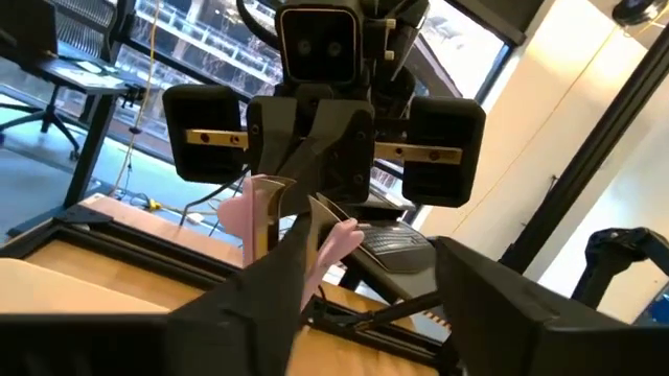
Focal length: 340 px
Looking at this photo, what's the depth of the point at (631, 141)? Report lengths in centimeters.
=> Its depth is about 305.9 centimeters.
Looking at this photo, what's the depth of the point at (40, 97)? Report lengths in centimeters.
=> Its depth is about 261.2 centimeters.
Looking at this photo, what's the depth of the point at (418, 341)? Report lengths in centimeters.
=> Its depth is about 70.6 centimeters.
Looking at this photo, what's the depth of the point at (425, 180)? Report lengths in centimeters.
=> Its depth is about 19.9 centimeters.
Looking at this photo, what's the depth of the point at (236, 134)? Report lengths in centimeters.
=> Its depth is about 20.4 centimeters.
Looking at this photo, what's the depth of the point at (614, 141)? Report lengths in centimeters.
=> Its depth is about 56.6 centimeters.
